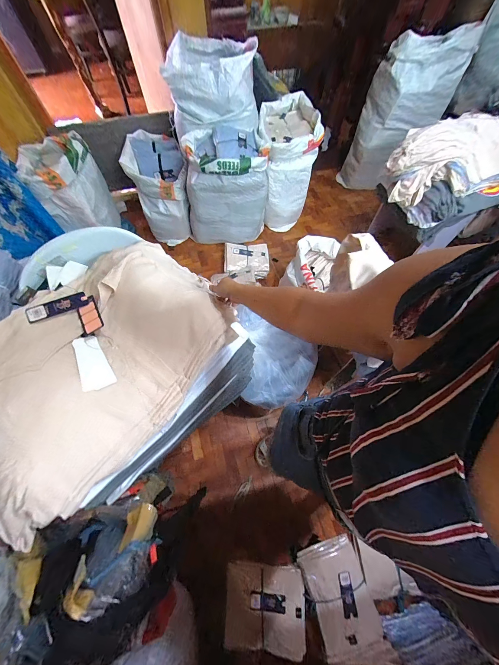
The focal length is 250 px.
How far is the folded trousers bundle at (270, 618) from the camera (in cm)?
86.1
